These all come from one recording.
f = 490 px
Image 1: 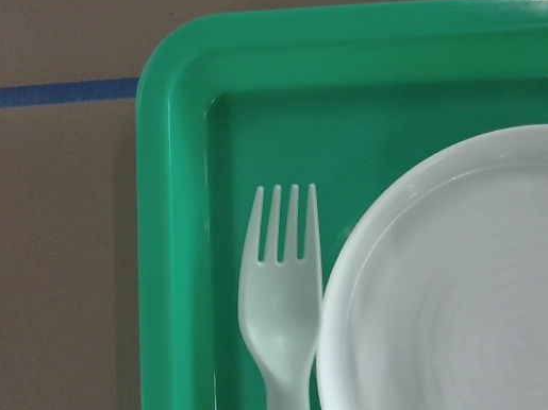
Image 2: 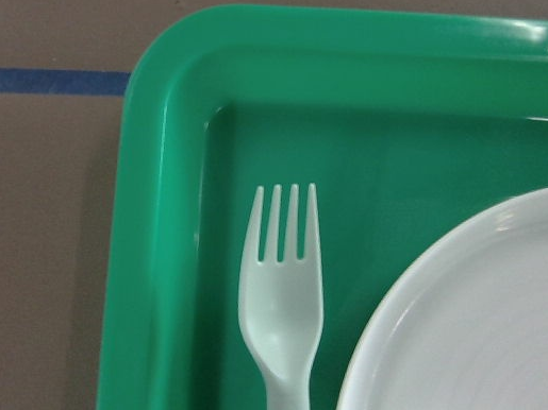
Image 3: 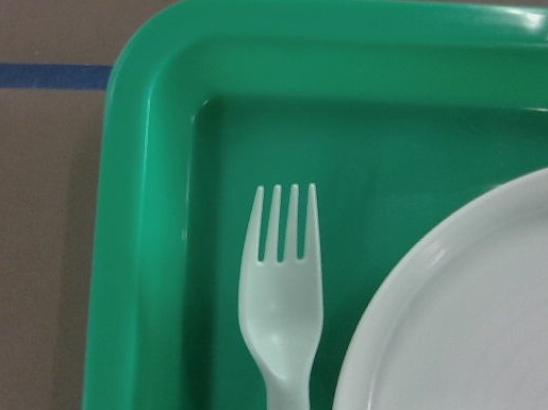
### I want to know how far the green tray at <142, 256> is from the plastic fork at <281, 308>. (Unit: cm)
4.5 cm

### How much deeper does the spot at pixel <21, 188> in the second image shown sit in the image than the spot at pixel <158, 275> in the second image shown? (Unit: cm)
2.9 cm

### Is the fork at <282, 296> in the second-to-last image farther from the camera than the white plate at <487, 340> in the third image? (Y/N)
N

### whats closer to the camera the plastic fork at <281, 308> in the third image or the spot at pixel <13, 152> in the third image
The plastic fork at <281, 308> in the third image

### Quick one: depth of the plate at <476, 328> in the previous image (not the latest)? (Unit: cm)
17.7 cm

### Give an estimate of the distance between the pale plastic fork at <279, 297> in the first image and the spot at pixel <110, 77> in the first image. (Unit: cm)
12.2 cm

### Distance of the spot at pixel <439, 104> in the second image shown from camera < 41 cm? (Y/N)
Y

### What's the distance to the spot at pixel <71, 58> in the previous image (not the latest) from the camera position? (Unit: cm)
18.7 cm

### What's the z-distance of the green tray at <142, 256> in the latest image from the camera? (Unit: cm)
14.9 cm

